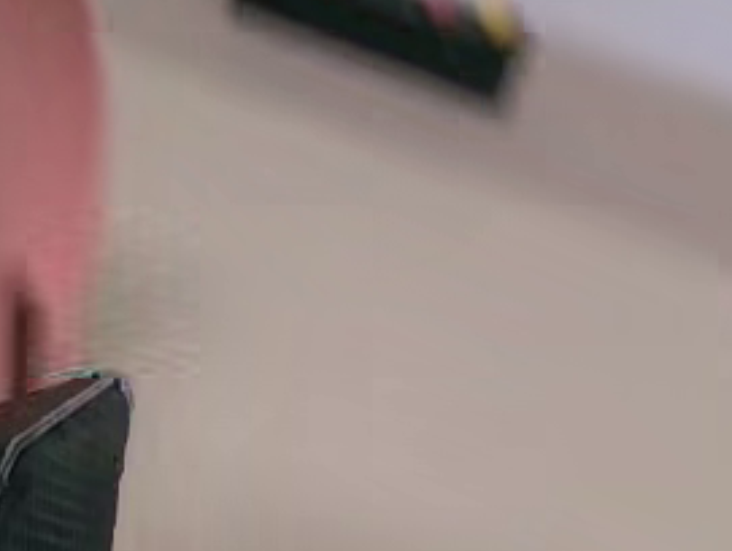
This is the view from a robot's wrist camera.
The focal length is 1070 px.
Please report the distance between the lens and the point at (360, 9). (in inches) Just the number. 20.7
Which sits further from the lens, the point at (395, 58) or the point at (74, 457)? point at (395, 58)
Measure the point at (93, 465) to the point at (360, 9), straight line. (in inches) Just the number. 18.1
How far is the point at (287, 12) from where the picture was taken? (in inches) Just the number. 20.9
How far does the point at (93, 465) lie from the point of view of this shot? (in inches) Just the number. 3.5
